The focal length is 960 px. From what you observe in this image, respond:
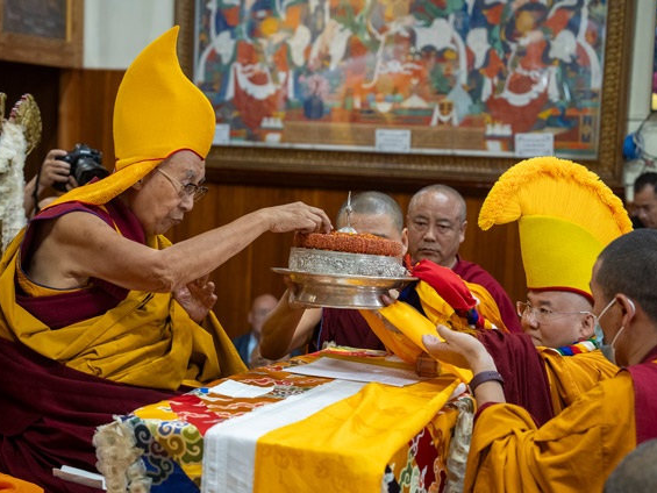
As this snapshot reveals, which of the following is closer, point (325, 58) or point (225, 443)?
point (225, 443)

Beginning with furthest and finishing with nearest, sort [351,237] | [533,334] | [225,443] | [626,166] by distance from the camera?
[626,166] → [533,334] → [351,237] → [225,443]

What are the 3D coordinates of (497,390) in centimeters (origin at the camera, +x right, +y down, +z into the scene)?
(39, 33, 222)

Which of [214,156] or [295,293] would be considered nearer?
[295,293]

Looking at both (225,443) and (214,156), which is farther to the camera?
(214,156)

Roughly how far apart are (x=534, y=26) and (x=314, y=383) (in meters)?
4.10

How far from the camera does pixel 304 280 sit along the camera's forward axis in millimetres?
2412

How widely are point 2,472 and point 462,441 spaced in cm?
115

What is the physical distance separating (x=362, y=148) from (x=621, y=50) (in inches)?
67.0

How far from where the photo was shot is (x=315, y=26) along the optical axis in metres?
6.35

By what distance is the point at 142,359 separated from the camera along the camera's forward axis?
2558 millimetres

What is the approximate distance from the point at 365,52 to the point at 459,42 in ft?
2.05

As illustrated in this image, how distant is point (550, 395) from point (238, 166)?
14.1 ft

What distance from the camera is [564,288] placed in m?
2.77

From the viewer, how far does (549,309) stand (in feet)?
9.24

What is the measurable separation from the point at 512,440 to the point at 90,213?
3.91ft

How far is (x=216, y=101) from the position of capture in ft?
21.8

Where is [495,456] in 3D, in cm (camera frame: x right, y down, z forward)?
(36, 46, 209)

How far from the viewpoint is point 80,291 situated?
2.51m

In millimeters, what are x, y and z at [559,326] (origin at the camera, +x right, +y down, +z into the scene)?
(673, 232, 2800)

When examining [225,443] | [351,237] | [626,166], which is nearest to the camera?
[225,443]

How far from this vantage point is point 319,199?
6367 mm

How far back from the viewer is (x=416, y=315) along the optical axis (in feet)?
8.10
